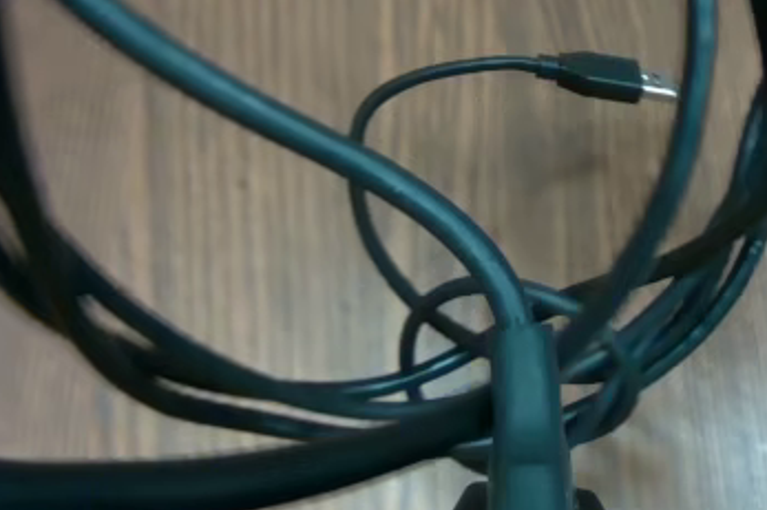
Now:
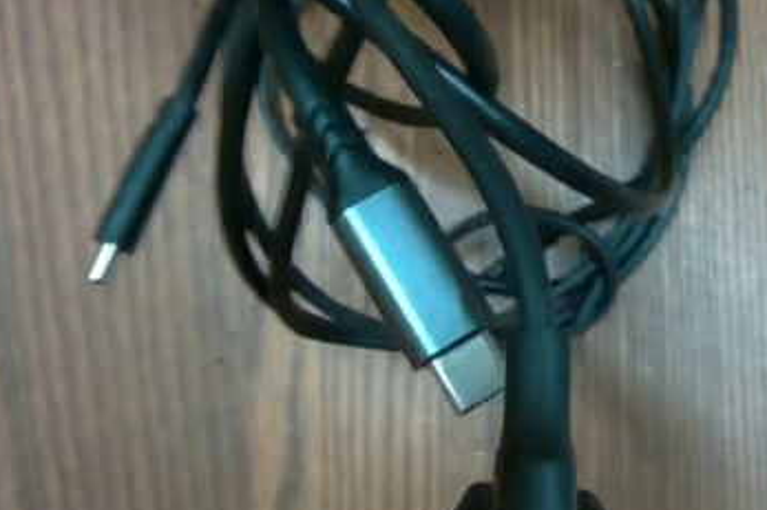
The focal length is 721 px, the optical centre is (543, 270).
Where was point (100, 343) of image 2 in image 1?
out of view
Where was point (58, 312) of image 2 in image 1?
out of view
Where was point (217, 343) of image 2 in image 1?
out of view
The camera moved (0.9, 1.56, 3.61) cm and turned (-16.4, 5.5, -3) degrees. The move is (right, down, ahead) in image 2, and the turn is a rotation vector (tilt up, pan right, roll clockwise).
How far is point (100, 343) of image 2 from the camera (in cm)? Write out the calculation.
In image 1: out of view, so can't triangulate
Depth: about 22.3 cm
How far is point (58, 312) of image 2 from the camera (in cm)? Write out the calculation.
In image 1: out of view, so can't triangulate
Depth: about 22.4 cm
